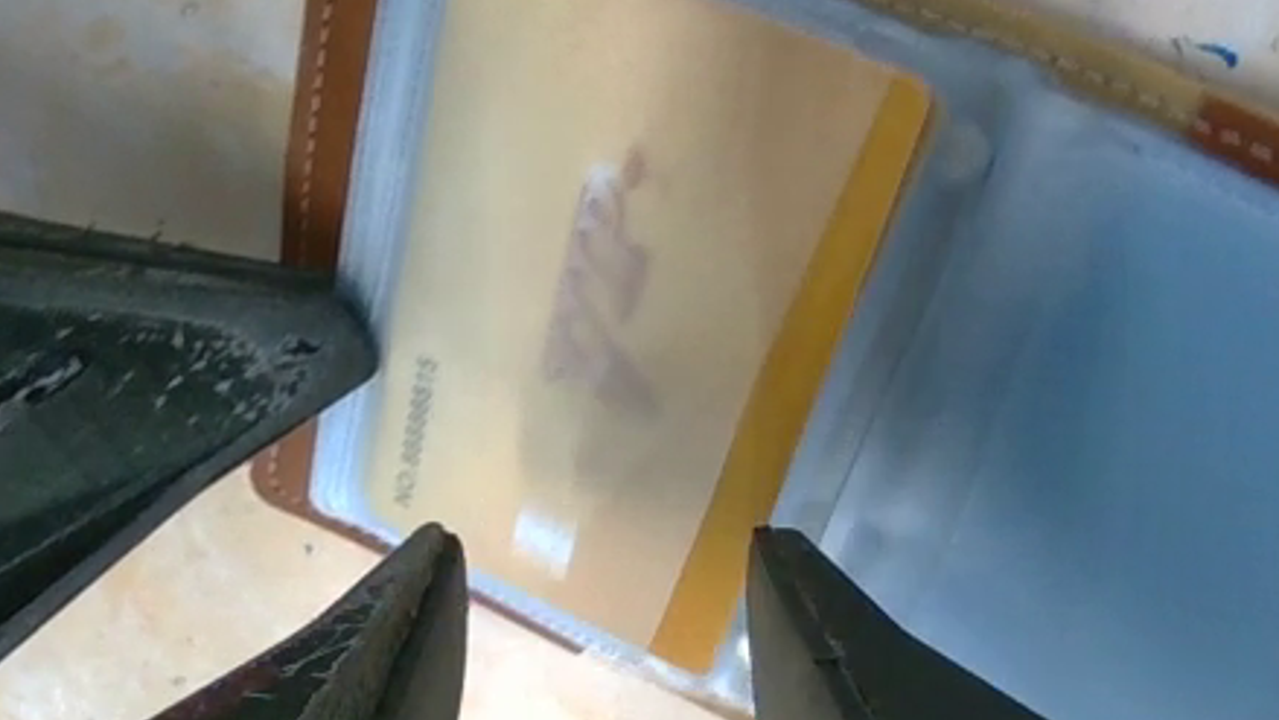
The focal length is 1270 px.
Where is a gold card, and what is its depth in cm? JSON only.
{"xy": [665, 144], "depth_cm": 13.6}
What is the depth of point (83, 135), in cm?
18.3
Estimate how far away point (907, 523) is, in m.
0.147
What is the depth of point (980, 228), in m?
0.130
